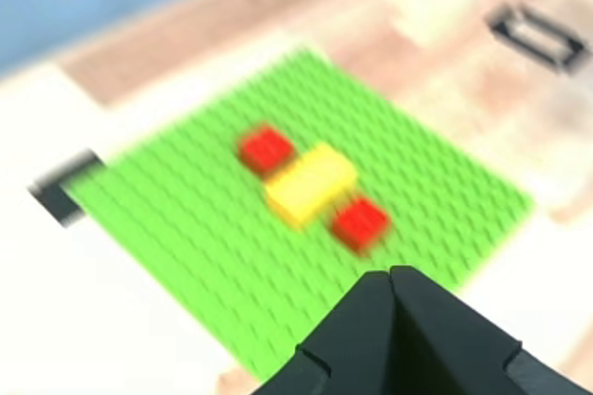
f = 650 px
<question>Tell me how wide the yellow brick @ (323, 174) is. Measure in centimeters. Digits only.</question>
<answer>4.2</answer>
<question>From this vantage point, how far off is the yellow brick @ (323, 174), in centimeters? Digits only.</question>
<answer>47.3</answer>
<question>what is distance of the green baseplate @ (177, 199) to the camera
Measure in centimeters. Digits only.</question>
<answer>46.8</answer>
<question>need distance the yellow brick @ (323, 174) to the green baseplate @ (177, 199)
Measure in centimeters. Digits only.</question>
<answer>10.7</answer>
